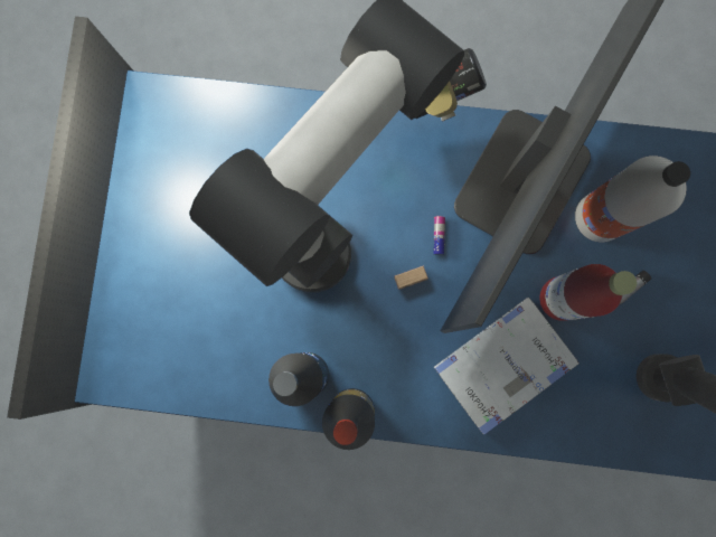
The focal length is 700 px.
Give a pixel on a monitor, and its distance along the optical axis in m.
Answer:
(503, 148), 1.215 m

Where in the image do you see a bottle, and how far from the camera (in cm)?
(299, 378), 93.1 cm

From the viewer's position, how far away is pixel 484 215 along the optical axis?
1.20 meters

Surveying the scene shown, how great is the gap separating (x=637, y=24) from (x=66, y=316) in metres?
0.93

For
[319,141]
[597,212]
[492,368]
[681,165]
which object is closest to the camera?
[319,141]

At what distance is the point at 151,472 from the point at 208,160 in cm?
118.9

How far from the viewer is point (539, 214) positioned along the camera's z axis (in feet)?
2.37

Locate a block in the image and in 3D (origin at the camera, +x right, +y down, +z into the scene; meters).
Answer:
(411, 278), at (0.089, 0.016, 1.172)

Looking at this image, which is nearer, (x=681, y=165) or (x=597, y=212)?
(x=681, y=165)

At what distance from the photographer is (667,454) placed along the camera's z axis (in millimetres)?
1161

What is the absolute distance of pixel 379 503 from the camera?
6.652 ft

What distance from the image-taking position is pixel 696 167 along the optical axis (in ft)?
3.98

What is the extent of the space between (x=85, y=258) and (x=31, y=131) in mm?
1223

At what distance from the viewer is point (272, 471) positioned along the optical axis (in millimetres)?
2044

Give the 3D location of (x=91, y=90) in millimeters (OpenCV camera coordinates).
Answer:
(-429, -287, 1119)

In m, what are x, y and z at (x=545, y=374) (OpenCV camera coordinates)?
(0.313, 0.176, 1.162)

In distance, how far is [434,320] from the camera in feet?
3.92

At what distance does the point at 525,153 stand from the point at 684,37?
1495mm

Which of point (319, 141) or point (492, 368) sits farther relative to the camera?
point (492, 368)

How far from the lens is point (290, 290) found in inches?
47.48
